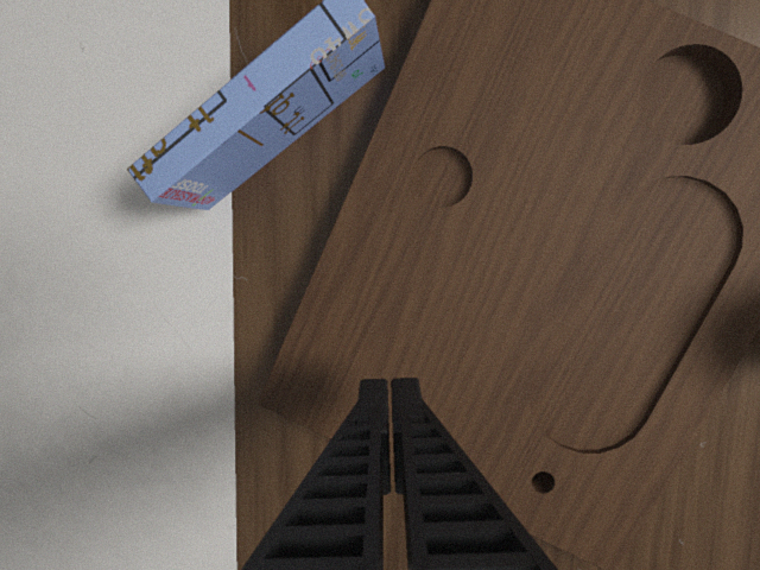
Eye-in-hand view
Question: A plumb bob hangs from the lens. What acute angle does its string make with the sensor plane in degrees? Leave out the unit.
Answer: 82

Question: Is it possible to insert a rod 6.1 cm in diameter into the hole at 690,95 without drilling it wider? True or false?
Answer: false

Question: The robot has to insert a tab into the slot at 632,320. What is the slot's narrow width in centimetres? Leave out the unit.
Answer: 4.7

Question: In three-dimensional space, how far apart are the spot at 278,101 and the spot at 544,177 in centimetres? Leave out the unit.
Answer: 9.9

